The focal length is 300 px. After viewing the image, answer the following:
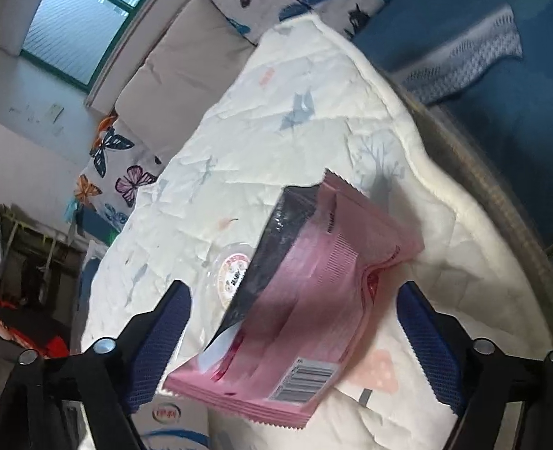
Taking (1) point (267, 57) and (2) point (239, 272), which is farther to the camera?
(1) point (267, 57)

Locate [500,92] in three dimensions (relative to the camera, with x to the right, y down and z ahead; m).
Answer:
(0.393, -0.227, 0.377)

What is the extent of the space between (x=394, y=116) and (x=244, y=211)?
0.482 feet

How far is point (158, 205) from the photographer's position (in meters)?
0.44

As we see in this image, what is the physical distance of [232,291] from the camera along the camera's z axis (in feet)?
0.63

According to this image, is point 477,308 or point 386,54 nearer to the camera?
point 477,308

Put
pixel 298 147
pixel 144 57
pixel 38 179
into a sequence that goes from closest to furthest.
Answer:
pixel 298 147 → pixel 38 179 → pixel 144 57

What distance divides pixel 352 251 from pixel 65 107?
208.8 cm

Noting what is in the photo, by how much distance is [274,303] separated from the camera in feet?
0.36

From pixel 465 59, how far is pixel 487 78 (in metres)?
0.07

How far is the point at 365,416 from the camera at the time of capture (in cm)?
12.2

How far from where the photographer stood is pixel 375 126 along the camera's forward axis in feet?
0.59

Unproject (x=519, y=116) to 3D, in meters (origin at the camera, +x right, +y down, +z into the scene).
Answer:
(0.397, -0.170, 0.343)

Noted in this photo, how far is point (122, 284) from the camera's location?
46.8 centimetres

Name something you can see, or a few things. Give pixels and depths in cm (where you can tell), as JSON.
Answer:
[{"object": "quilt", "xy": [291, 125], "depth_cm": 25.3}, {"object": "cup", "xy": [233, 275]}]

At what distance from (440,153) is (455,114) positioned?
40.7cm

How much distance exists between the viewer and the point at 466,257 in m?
0.12

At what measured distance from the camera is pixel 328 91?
23.1cm
